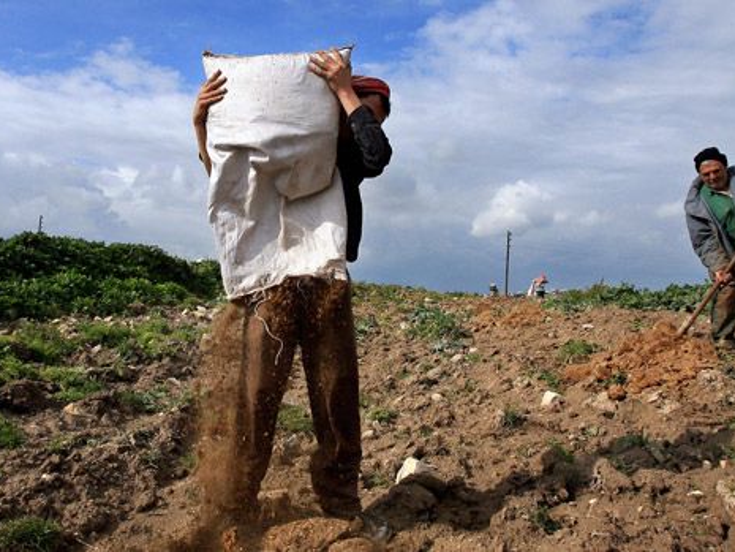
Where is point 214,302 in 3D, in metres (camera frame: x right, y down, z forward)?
(-2.01, 0.35, 11.36)

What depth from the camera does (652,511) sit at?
3931 mm

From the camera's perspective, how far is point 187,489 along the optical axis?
4.58m

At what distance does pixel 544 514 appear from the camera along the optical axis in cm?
391

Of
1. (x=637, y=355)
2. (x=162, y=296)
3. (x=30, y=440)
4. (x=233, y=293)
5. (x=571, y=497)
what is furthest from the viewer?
(x=162, y=296)

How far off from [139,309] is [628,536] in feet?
25.3

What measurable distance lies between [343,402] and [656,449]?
6.43ft

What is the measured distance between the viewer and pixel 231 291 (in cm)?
349

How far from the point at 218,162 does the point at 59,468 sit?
2180mm

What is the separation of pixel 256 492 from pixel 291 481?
85cm

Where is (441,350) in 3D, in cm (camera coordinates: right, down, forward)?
(65, 65, 757)

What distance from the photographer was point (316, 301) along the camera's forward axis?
3.46 meters

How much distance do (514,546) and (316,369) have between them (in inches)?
45.0

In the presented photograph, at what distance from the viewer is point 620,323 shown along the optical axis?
7798 mm

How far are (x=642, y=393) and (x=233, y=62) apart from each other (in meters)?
3.56

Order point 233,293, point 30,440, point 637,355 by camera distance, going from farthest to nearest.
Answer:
point 637,355, point 30,440, point 233,293

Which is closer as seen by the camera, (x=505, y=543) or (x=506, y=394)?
(x=505, y=543)

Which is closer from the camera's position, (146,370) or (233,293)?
(233,293)

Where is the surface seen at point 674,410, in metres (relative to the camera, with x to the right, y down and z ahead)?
(1.87, 0.82, 5.27)

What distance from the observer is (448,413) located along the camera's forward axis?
5.65 meters

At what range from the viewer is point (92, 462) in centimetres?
472

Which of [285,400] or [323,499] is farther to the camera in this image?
[285,400]

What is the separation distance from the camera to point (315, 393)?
3.62 metres
